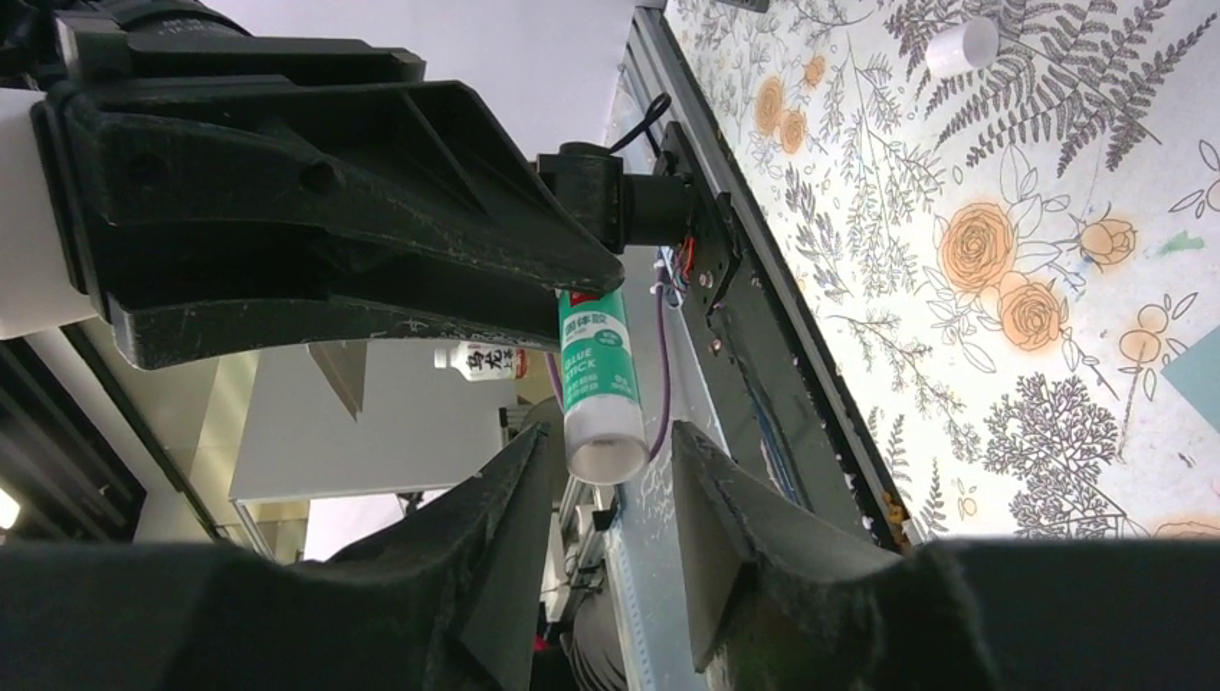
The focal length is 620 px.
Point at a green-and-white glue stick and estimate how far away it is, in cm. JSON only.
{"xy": [603, 418], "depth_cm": 14.2}
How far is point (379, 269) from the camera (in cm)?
18.2
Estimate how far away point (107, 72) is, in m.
0.13
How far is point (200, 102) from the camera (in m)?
0.13
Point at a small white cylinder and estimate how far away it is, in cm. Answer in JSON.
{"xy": [963, 49], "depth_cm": 25.7}
